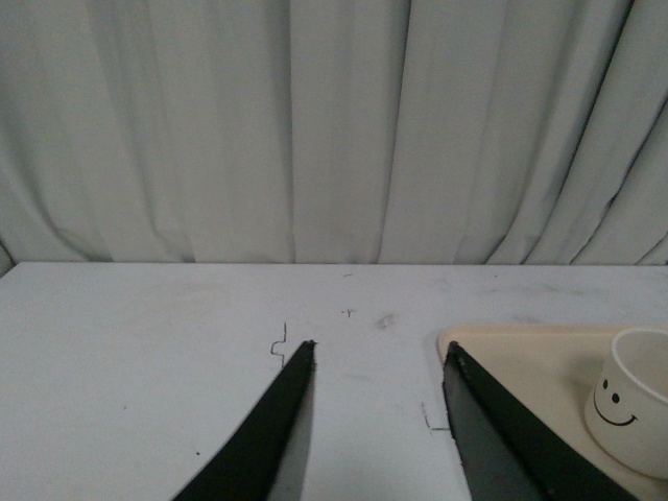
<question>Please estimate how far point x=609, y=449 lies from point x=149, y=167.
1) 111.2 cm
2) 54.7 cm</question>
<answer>2</answer>
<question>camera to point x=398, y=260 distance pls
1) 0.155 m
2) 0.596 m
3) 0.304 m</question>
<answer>2</answer>
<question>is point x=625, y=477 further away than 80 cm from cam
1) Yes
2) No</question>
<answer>2</answer>
